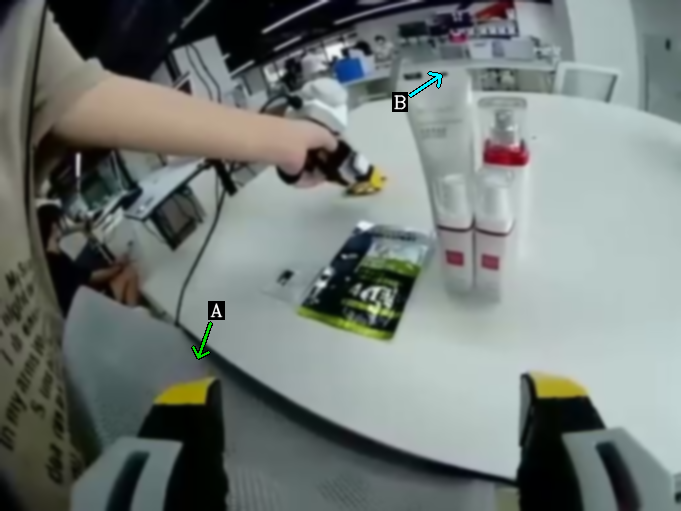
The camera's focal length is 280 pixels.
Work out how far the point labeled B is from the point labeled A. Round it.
Approx. 2.53 m.

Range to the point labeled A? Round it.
Approx. 0.32 m.

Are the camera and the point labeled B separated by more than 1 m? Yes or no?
Yes.

